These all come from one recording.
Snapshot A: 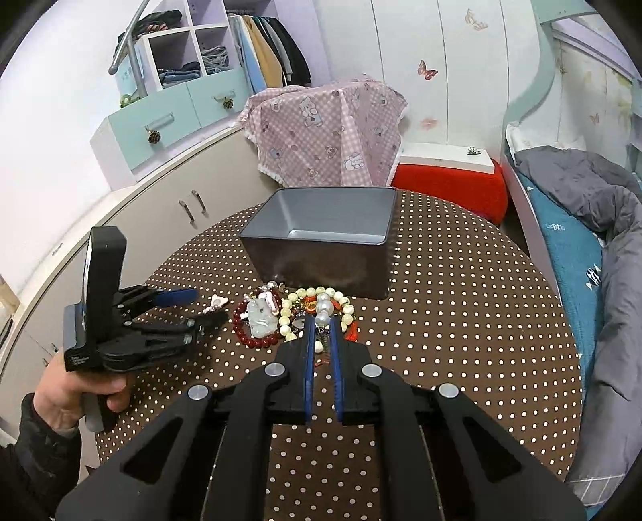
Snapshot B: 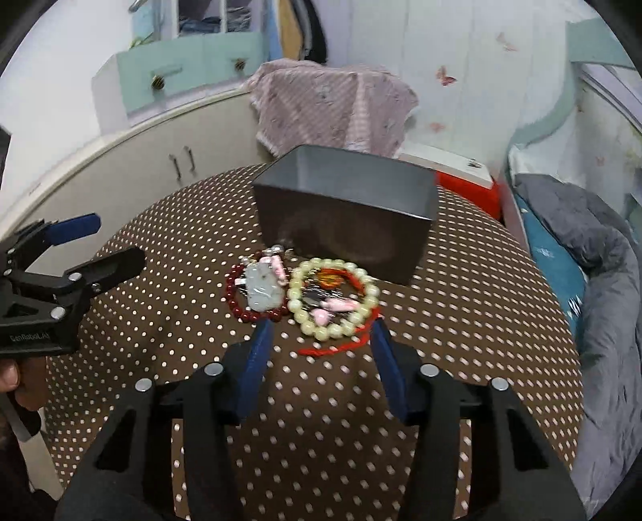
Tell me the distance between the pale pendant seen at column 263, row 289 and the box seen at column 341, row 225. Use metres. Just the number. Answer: 0.075
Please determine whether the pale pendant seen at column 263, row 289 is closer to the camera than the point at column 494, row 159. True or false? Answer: True.
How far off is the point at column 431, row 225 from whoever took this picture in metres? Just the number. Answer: 0.151
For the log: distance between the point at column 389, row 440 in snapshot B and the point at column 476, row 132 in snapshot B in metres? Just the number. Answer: 1.648
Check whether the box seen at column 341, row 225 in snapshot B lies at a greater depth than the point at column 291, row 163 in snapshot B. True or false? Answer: False.
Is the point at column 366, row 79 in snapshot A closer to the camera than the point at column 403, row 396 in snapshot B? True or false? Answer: False.
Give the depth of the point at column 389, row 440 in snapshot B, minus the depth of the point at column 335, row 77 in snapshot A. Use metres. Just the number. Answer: -1.158
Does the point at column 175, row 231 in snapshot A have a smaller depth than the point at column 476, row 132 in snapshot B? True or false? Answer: True.
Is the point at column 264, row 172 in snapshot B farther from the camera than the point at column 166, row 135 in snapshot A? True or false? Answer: False.
